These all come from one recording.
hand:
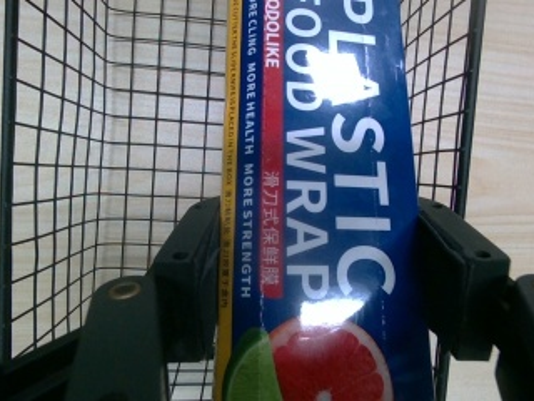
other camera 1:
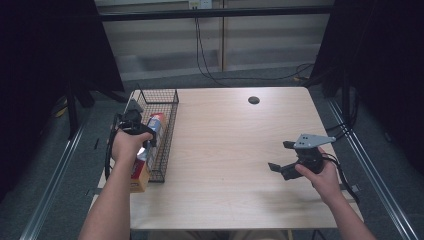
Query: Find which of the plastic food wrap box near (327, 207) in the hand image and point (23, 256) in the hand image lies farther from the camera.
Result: Point (23, 256) in the hand image.
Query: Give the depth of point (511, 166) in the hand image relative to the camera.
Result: Approximately 8.1 inches.
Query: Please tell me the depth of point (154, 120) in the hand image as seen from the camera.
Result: Approximately 7.4 inches.
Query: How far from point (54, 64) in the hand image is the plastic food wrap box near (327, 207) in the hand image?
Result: Approximately 6.8 inches.
